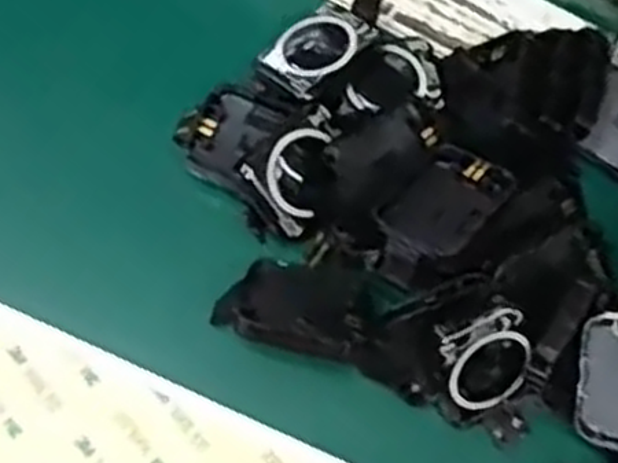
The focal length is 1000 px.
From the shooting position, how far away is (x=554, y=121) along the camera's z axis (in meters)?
0.322

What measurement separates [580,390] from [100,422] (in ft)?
0.493

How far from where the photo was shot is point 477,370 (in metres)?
0.313

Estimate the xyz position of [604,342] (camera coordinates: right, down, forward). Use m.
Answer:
(0.093, 0.035, 0.312)

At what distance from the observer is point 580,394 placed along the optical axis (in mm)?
308

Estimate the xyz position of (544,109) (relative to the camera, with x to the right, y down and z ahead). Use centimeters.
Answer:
(7.6, -4.0, 32.3)

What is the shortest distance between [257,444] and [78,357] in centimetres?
6.4

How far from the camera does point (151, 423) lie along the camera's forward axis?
0.313 m

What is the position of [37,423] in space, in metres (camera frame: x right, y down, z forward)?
(-0.085, 0.060, 0.313)

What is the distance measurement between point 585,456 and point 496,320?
2.15 inches

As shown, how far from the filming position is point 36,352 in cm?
32.0

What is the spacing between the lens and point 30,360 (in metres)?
0.319

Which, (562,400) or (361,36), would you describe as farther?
(361,36)

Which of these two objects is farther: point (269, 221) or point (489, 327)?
point (269, 221)

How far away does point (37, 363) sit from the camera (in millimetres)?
319

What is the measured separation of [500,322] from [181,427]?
104 mm

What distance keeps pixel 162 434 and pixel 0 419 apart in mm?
51

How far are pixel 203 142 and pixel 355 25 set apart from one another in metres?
0.066

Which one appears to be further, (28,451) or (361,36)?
(361,36)

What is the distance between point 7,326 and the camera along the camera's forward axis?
1.059 ft

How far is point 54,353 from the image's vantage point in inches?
12.62
